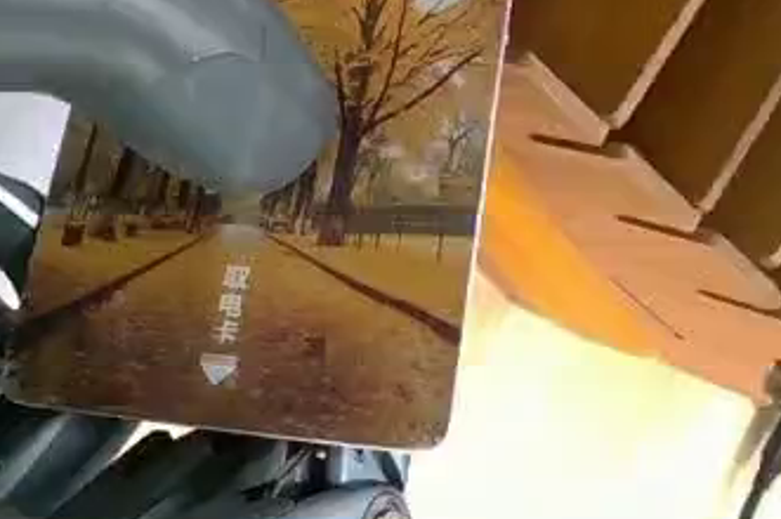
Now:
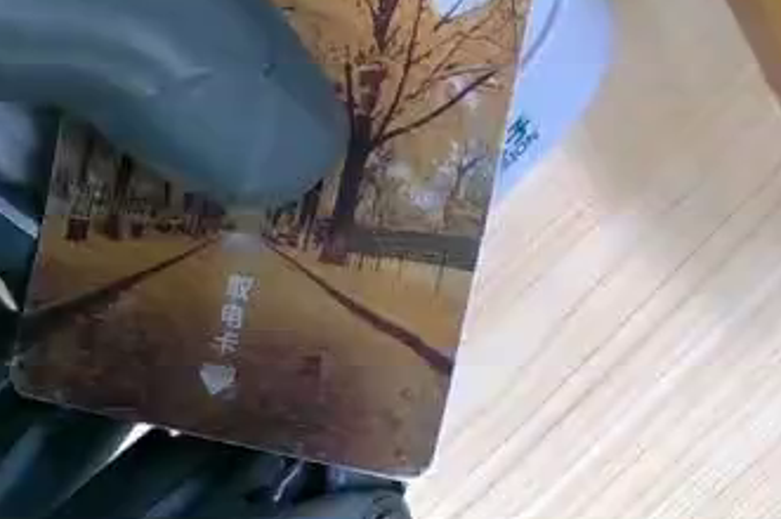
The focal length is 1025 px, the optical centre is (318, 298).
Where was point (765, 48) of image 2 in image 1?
hidden
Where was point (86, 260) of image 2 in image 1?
moved
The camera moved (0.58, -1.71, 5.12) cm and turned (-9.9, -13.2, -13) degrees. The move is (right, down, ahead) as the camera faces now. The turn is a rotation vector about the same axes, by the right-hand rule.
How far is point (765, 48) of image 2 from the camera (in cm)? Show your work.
Same point in image 1: hidden, so can't triangulate
Depth ≈ 20.7 cm
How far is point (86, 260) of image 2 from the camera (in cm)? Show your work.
Same point in image 1: it moved, so can't triangulate
Depth ≈ 13.1 cm
